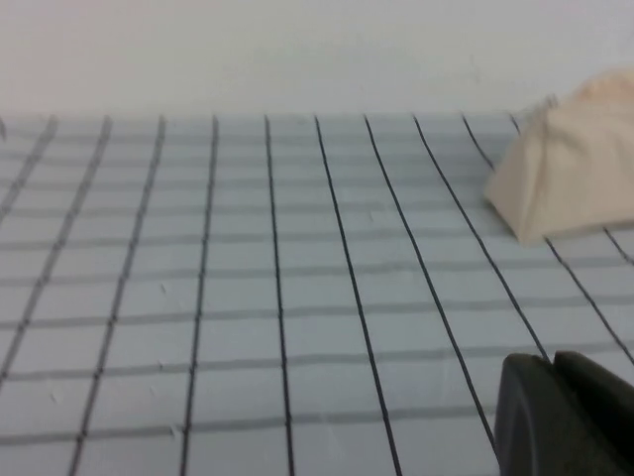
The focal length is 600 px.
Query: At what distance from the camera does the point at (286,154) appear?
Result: Approximately 57.1 cm
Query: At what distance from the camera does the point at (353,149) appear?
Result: Approximately 58.4 cm
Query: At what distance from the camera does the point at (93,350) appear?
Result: Approximately 35.3 cm
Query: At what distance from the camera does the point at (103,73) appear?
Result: Approximately 58.5 cm
